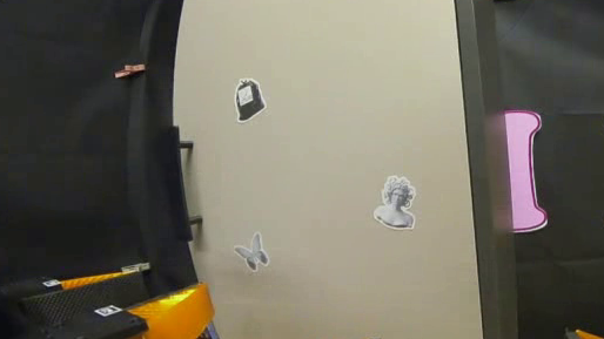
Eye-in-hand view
From where the camera stands, is the spot at column 308, row 131 or the spot at column 598, row 157 closer?
Between the spot at column 308, row 131 and the spot at column 598, row 157, the one closer to the camera is the spot at column 308, row 131.
how far between the spot at column 308, row 317 and the cabinet at pixel column 342, row 151
distance from the spot at column 308, row 317 to the cabinet at pixel column 342, row 151 is roughly 21.2 cm
What's the depth to the cabinet at pixel column 342, row 151?
The cabinet at pixel column 342, row 151 sits 34.1 cm from the camera.
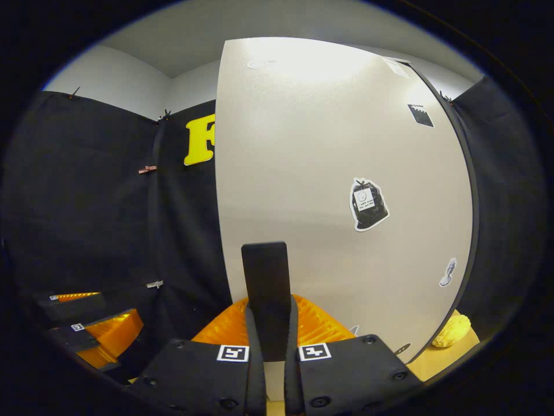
From where the camera stands, is the beige cabinet door at pixel column 326, row 173 or the spot at column 149, row 176 closer?
Between the beige cabinet door at pixel column 326, row 173 and the spot at column 149, row 176, the one closer to the camera is the beige cabinet door at pixel column 326, row 173.
how far between the spot at column 385, row 225 and the beige cabinet door at pixel column 326, row 173
distance from the spot at column 385, row 225 to the beige cabinet door at pixel column 326, row 173 is roughly 7.7 cm
What's the depth to the spot at column 385, row 225?
The spot at column 385, row 225 sits 14.9 cm from the camera.
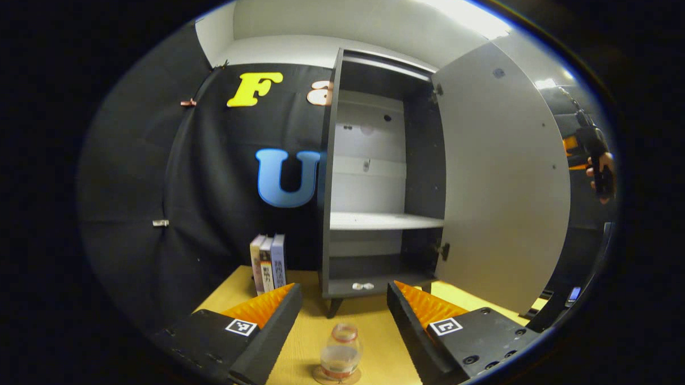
From where the camera stands, is the spot at column 435, row 160 or the spot at column 451, row 120 closer?
Between the spot at column 435, row 160 and the spot at column 451, row 120, the one closer to the camera is the spot at column 451, row 120.
how far between the spot at column 283, row 174 and the spot at column 464, row 174
distance from the spot at column 283, row 174 to the spot at column 464, row 174 is roughly 73.0 cm
What's the depth to the spot at column 310, row 130?
The spot at column 310, row 130 sits 86.2 cm from the camera.
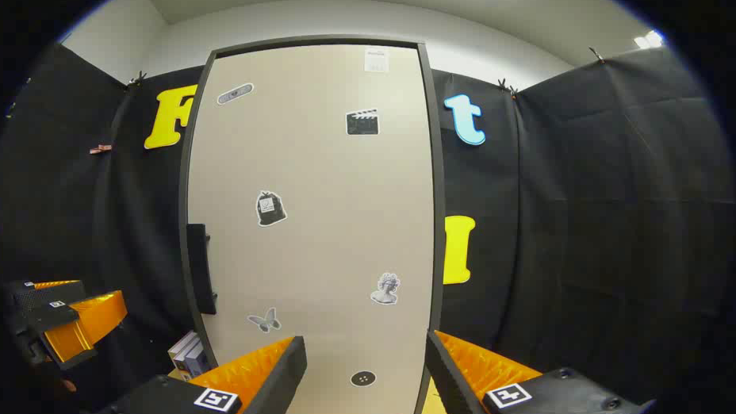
From where the camera stands, is the spot at column 546, row 111 or the cabinet at pixel column 315, row 248 closer?
Between the spot at column 546, row 111 and the cabinet at pixel column 315, row 248, the one closer to the camera is the cabinet at pixel column 315, row 248.
how far between the spot at column 550, row 338 and the cabinet at pixel column 315, row 248
distance from the spot at column 550, row 338 to the cabinet at pixel column 315, row 248 is roughly 92.1 cm
What's the depth to the spot at column 484, row 255?
The spot at column 484, row 255 sits 95.7 cm from the camera.
